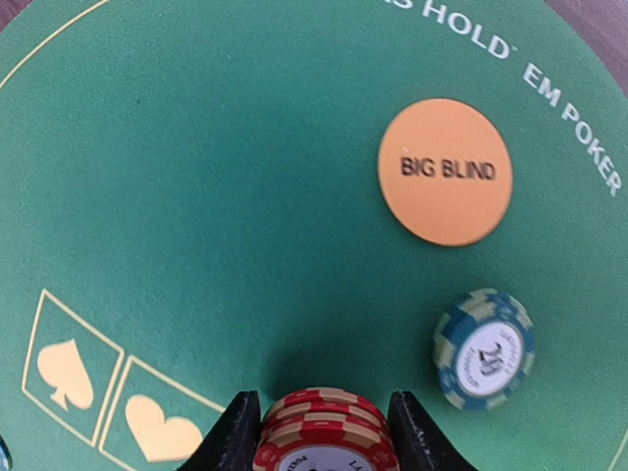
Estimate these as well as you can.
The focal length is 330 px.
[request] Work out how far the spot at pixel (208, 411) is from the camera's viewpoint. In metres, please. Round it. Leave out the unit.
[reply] 0.10
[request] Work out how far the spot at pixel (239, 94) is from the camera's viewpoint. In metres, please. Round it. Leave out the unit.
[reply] 0.10
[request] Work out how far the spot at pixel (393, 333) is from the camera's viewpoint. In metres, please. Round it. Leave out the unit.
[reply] 0.10
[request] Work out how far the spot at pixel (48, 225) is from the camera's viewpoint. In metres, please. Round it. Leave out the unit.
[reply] 0.10
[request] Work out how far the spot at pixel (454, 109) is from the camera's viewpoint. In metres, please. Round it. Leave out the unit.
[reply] 0.10
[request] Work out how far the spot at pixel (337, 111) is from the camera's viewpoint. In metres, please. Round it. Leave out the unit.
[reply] 0.10
